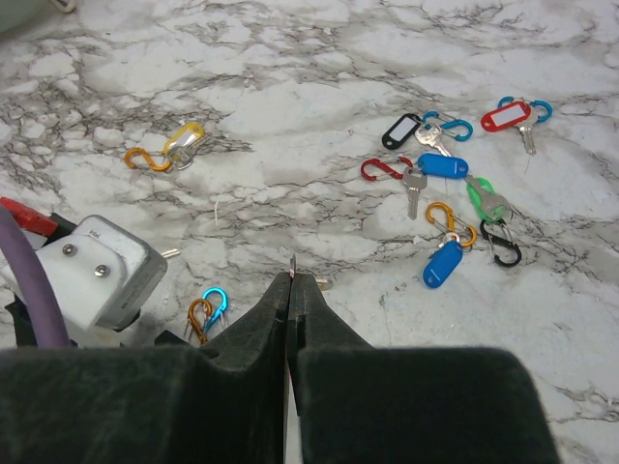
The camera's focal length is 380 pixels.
Given the spot at (42, 295) and the spot at (578, 223), return the one closer to the camera.
The nearer one is the spot at (42, 295).
From this vantage point, how far off is the spot at (425, 107)?
Roughly 403 mm from the viewpoint.
Tell me how far into the scene the orange carabiner at (157, 166) sits, measured from the camera.
Looks like 394 mm.
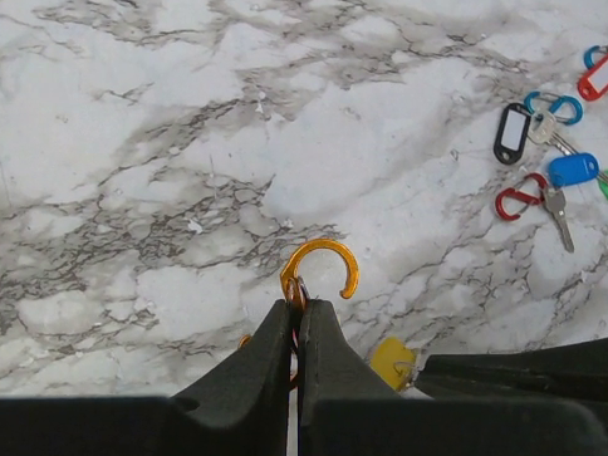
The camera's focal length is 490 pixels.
Given the spot at (543, 136) and the spot at (574, 363), return the one closer to the camera.
The nearer one is the spot at (574, 363).
From this vantage point, how far off is the spot at (530, 73)?
Roughly 379 mm from the viewpoint.
Tell me how far into the scene the spot at (442, 238) sits, measured from the camera.
Looks like 329 mm.
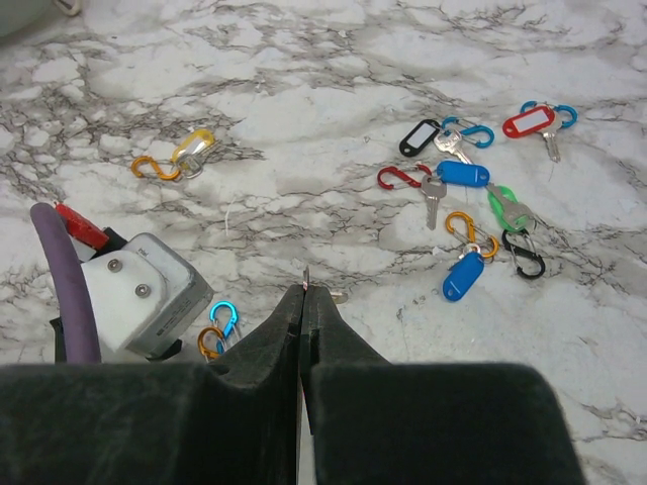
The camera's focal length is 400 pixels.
Given the spot at (522, 88) and the spot at (630, 386), return the one closer to the camera.
The nearer one is the spot at (630, 386).
From this vantage point, how far off is the orange clip at (165, 176)?
Roughly 397 mm from the viewpoint.
Tell me how far into the scene the spot at (386, 453) sits, measured from the camera.
Looks like 30 mm.
